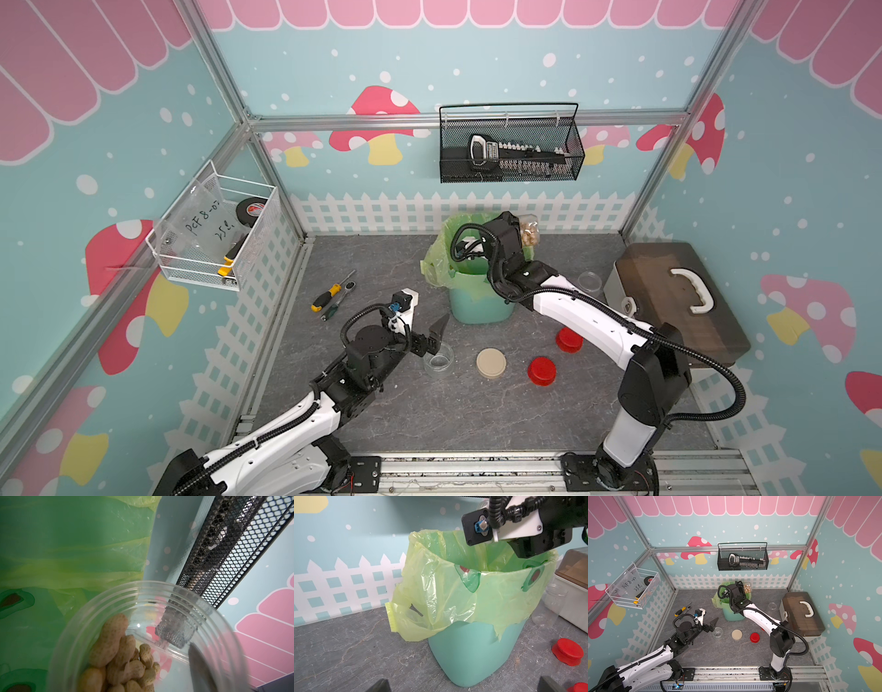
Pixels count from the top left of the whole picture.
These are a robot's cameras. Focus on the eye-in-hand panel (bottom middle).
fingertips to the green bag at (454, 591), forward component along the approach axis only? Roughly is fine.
Looks like 0.09 m.
